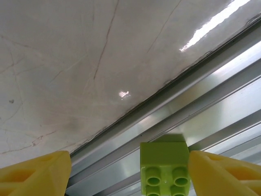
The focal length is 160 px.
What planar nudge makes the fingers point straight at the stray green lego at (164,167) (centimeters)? right: 2.1; down: 0.7
